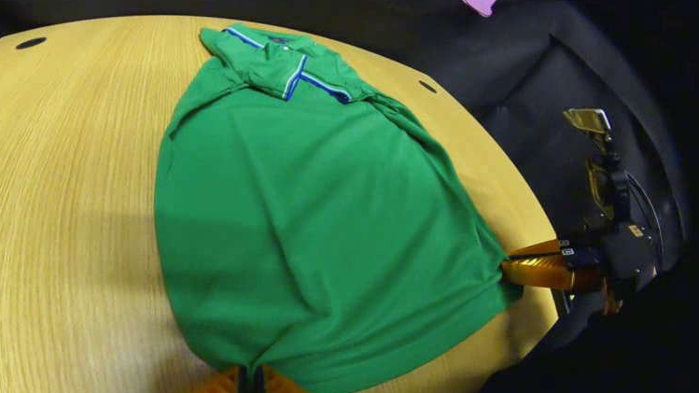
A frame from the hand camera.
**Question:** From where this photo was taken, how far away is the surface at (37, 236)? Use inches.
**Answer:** 3.6 inches

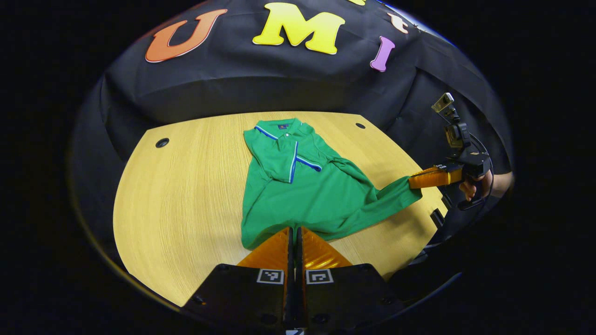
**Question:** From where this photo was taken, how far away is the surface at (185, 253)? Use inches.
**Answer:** 6.1 inches

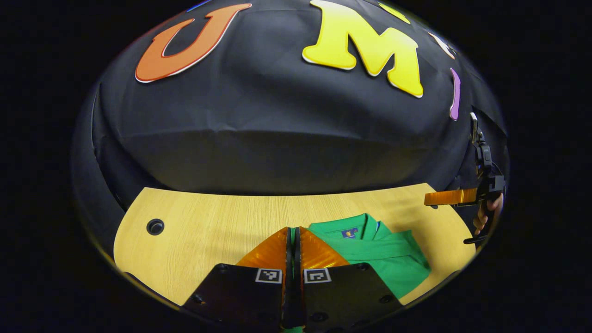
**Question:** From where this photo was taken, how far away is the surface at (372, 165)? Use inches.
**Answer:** 13.6 inches

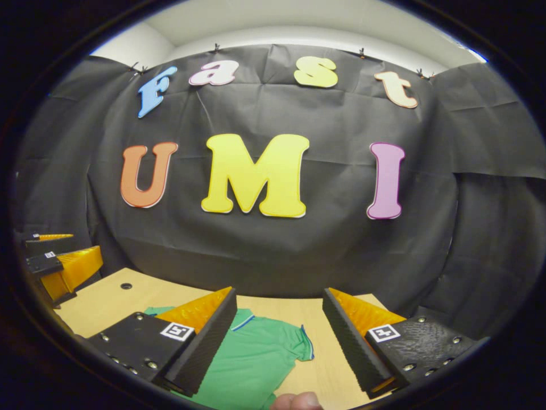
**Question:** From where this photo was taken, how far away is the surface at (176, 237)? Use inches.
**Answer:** 23.4 inches

